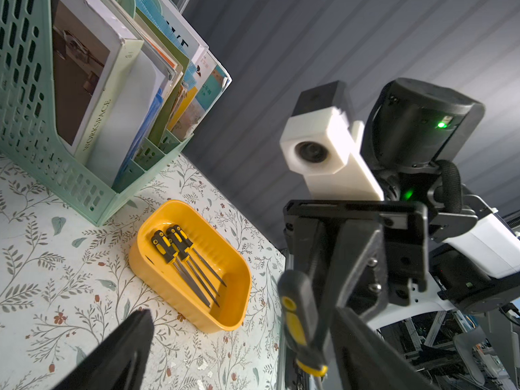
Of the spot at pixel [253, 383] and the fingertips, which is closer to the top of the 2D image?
the fingertips

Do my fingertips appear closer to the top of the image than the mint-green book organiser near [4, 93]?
no

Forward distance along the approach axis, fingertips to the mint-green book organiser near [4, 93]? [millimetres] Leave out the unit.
263

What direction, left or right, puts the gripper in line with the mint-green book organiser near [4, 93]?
left

